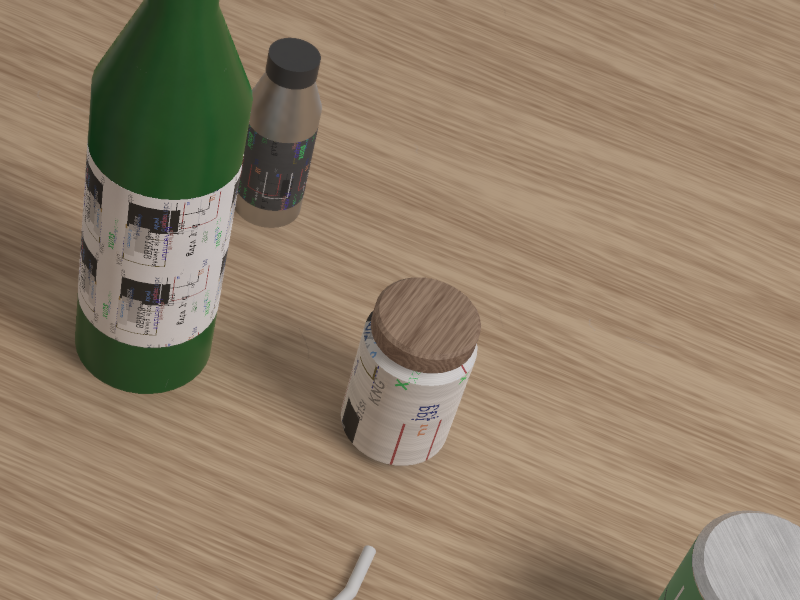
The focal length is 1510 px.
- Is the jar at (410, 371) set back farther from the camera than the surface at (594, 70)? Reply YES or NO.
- NO
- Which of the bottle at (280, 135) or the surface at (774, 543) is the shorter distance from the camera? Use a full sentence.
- Depth-wise, of the bottle at (280, 135) and the surface at (774, 543), the nearer is the surface at (774, 543).
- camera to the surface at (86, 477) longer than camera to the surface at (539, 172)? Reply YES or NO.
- NO
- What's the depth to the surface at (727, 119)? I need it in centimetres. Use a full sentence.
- Relative to the camera, the surface at (727, 119) sits at a depth of 109.2 cm.
